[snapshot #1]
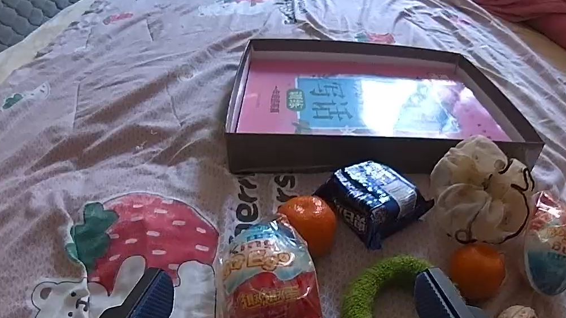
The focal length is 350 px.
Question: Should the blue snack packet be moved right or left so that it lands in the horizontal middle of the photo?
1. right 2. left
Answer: 2

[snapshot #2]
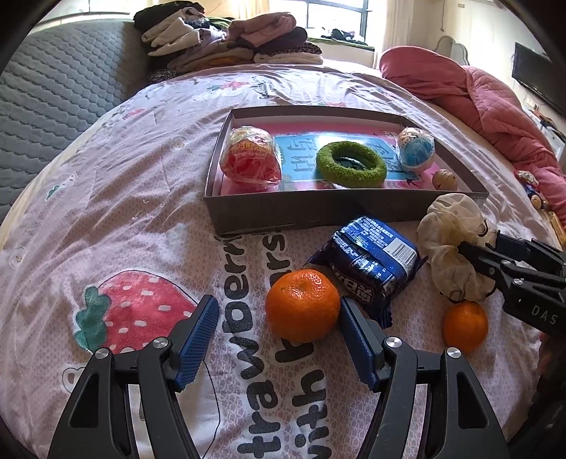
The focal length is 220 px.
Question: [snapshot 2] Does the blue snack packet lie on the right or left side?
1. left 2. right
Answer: 2

